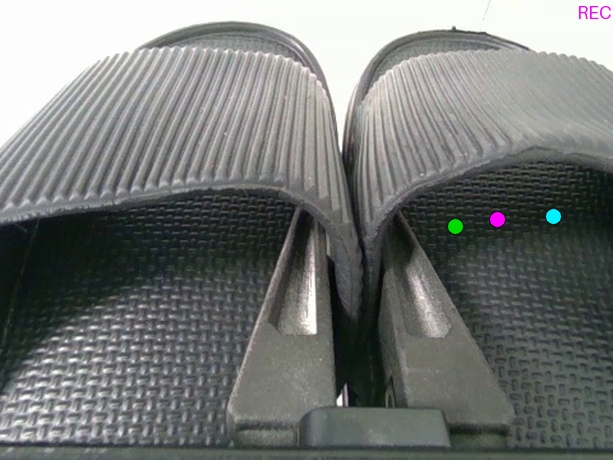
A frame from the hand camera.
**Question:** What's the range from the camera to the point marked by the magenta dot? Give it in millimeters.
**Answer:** 106 mm

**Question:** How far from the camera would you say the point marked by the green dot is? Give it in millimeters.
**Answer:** 105 mm

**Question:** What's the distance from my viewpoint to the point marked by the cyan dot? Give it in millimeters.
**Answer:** 108 mm

